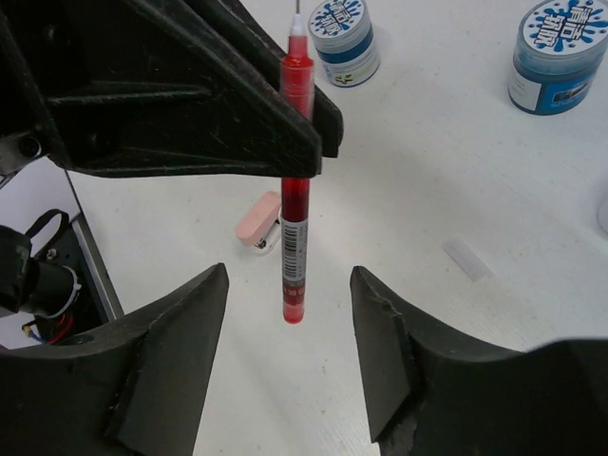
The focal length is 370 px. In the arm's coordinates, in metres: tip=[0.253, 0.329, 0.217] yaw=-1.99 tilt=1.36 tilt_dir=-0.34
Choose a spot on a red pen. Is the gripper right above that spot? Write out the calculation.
Red pen: pixel (296, 64)
Where the gripper would land: (288, 274)
Offset right in the image ≈ 0.030 m
Offset up in the image ≈ 0.032 m
Image right, in the arm's axes = (cos(yaw), sin(yaw)) = (cos(-1.99), sin(-1.99)) = (-0.407, -0.913)
Image up, in the arm's axes = (-sin(yaw), cos(yaw)) = (0.913, -0.407)
Move = offset right × image right + offset up × image up = 0.030 × (-0.407, -0.913) + 0.032 × (0.913, -0.407) = (0.017, -0.040) m
New position = tip + move = (0.253, 0.329) + (0.017, -0.040) = (0.270, 0.289) m
Length of the move = √(0.017² + (-0.040)²) = 0.043 m
Lined up (within 0.02 m)? 0.043 ≥ 0.02, so no
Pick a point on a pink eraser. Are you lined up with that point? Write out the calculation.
Pink eraser: pixel (254, 227)
Where the gripper would land: (288, 274)
Offset right in the image ≈ -0.104 m
Offset up in the image ≈ 0.113 m
Image right, in the arm's axes = (cos(yaw), sin(yaw)) = (cos(-1.99), sin(-1.99)) = (-0.407, -0.913)
Image up, in the arm's axes = (-sin(yaw), cos(yaw)) = (0.913, -0.407)
Move = offset right × image right + offset up × image up = -0.104 × (-0.407, -0.913) + 0.113 × (0.913, -0.407) = (0.145, 0.049) m
New position = tip + move = (0.253, 0.329) + (0.145, 0.049) = (0.398, 0.378) m
Length of the move = √(0.145² + 0.049²) = 0.153 m
Lined up (within 0.02 m)? 0.153 ≥ 0.02, so no
